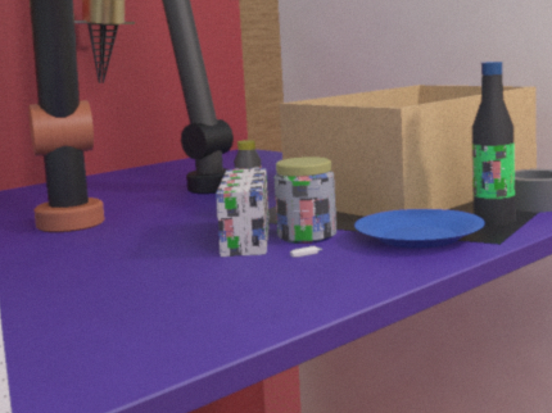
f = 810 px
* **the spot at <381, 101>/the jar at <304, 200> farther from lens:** the spot at <381, 101>
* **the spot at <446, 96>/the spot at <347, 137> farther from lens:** the spot at <446, 96>
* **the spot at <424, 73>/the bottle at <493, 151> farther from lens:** the spot at <424, 73>
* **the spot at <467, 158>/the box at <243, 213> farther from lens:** the spot at <467, 158>
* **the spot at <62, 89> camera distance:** 1.2 metres
